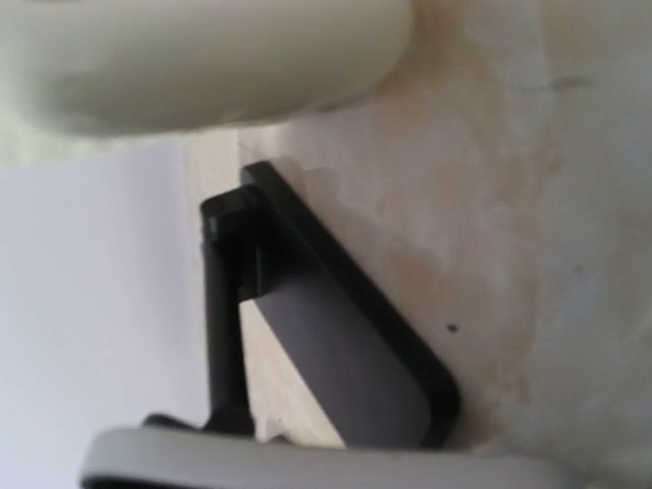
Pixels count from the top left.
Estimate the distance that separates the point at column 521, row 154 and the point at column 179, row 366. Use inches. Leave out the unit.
21.4

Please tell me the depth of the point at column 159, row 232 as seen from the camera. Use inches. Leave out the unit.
15.4

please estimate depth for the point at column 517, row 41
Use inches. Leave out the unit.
3.0

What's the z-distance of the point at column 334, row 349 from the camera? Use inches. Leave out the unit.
6.3

